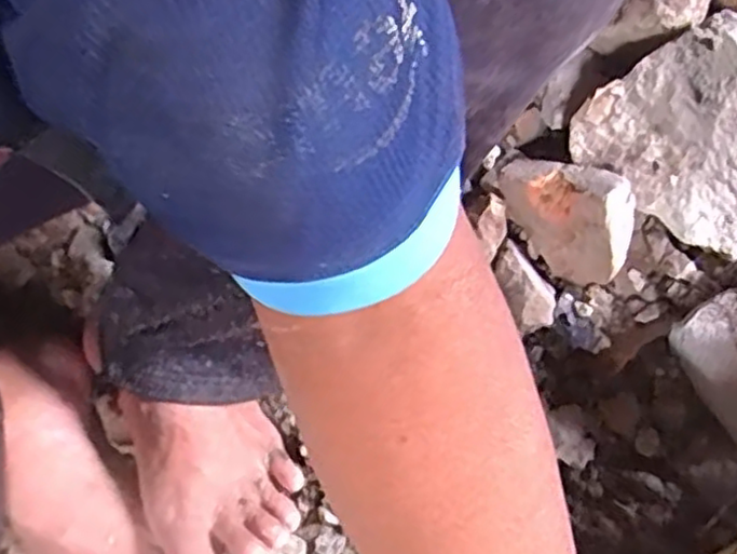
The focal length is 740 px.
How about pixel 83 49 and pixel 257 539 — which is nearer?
pixel 83 49

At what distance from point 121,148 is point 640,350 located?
0.446 meters

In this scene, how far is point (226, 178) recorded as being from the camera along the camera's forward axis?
0.194 m

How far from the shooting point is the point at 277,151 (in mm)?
185

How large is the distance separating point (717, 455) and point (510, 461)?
0.314 meters

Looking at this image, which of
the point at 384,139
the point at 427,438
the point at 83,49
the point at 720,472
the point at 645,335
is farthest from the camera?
the point at 645,335

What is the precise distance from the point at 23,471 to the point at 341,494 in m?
0.296

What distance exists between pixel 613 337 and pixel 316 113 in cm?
43.7

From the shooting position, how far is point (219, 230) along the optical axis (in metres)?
0.215

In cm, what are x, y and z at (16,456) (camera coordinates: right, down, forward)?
(-22.0, 11.1, 49.6)

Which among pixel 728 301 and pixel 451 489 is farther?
pixel 728 301

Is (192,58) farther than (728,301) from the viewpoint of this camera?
No

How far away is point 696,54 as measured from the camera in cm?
52.0

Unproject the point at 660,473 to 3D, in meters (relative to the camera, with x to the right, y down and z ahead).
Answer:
(0.200, 0.134, 0.509)

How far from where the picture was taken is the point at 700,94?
20.45 inches

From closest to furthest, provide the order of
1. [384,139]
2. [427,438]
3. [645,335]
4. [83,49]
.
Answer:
[83,49]
[384,139]
[427,438]
[645,335]

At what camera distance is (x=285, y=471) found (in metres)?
0.522

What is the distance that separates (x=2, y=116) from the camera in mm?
250

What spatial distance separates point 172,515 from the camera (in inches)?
19.49

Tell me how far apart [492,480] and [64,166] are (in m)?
0.240

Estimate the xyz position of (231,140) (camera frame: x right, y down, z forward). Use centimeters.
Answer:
(-3.3, -3.4, 18.3)

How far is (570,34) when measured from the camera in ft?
0.807

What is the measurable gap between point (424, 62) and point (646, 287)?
16.37 inches
